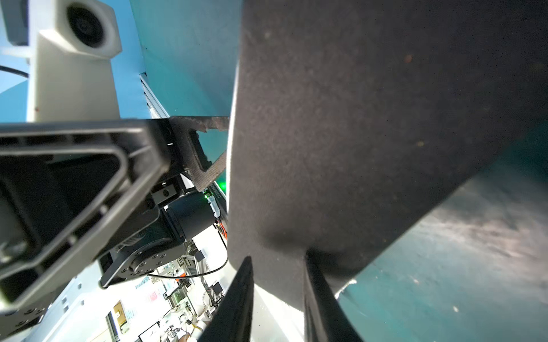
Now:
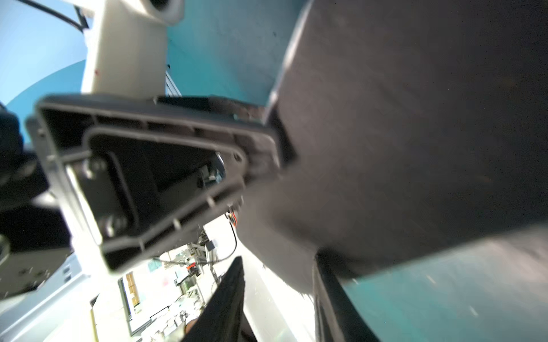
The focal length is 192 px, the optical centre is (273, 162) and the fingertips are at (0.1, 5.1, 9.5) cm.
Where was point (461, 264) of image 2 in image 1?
[441, 265]
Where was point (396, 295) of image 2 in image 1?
[384, 296]
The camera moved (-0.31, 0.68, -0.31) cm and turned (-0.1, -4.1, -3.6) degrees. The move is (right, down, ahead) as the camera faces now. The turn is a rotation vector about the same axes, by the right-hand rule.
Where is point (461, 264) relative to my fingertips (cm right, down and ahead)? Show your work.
Same point in image 1: (441, 265)
Lens distortion: small
Corrected for the turn = (441, 265) rotated by (0.1, 4.1, 3.6) degrees = (459, 283)
Parallax in y = 283 - 264 = 19 px
Pixels from centre = 283 - 162 = 121 px
Depth = (focal length * move down - pixels from centre * move ahead) / parallax = (192 * 0.68 - 121 * (-0.31)) / 19 = (130.56 - (-37.51)) / 19 = 168.07 / 19 = 8.8 cm
Right of the camera ~ 8.7 cm
Down from the camera ~ 4.4 cm
Offset = (right, down, depth) - fingertips = (8.7, 4.4, 8.8) - (0.1, 5.1, 9.5) = (8.6, -0.7, -0.7) cm
Between the fingers? no
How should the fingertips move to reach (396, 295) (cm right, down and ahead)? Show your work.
Same point in image 1: (384, 296)
Lens distortion: small
Corrected for the turn = (384, 296) rotated by (0.1, 4.1, 3.6) degrees = (394, 309)
Parallax in y = 309 - 295 = 14 px
Pixels from centre = 309 - 162 = 147 px
Depth = (focal length * move down - pixels from centre * move ahead) / parallax = (192 * 0.68 - 147 * (-0.31)) / 14 = (130.56 - (-45.57)) / 14 = 176.13 / 14 = 12.6 cm
Right of the camera ~ 8.1 cm
Down from the camera ~ 8.2 cm
Offset = (right, down, depth) - fingertips = (8.1, 8.2, 12.6) - (0.1, 5.1, 9.5) = (8.0, 3.1, 3.1) cm
Between the fingers? no
